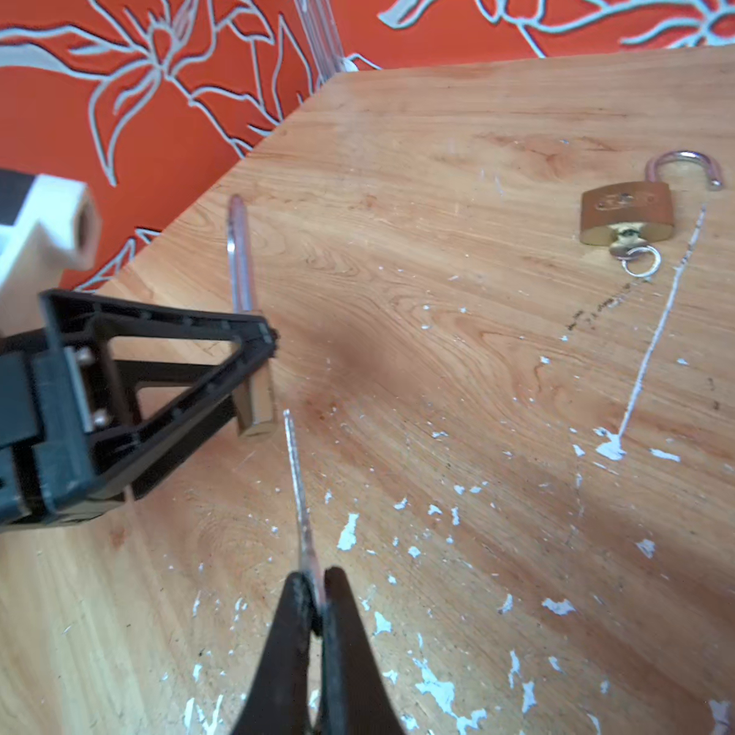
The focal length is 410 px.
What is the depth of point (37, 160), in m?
0.508
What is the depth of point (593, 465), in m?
0.204
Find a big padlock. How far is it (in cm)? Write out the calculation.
Position in the image: (626, 212)
Edges: (638, 181), (667, 238)
Span in the image = sqrt((667 - 638)^2 + (238 - 181)^2) = 64 px
Actual span: about 4.3 cm
Distance = focal length * actual span / span in the image = 410 * 4.3 / 64 = 27.5 cm
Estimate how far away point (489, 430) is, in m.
0.234
